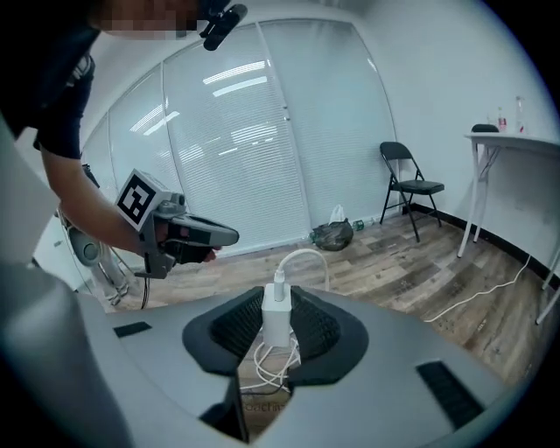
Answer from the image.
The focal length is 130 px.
1. For this image, is point [205, 201] less than 2 m away from the camera? (yes/no)
yes
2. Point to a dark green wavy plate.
can't see any dark green wavy plate
